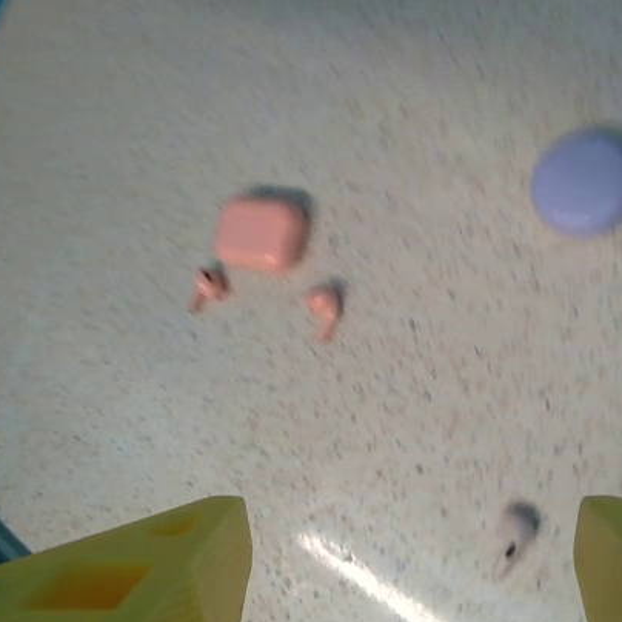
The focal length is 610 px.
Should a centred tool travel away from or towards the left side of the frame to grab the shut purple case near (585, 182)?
away from
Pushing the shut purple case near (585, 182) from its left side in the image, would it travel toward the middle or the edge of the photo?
the edge
